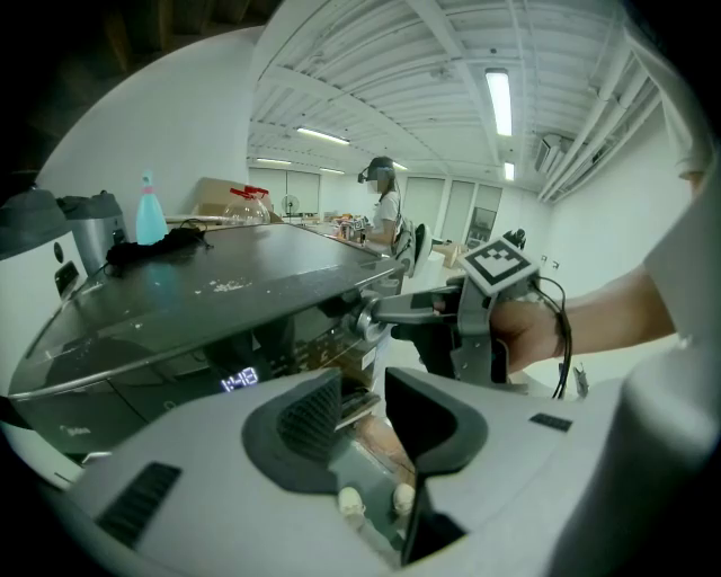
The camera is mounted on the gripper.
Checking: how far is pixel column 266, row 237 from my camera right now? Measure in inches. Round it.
approx. 15 in
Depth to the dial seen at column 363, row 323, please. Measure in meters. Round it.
approx. 0.22 m
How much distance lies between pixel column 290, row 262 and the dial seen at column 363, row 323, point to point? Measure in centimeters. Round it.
approx. 14 cm
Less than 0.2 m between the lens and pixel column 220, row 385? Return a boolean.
true
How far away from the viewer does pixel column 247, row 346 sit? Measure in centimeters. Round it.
approx. 12 cm
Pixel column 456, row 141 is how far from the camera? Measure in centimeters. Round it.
approx. 239 cm
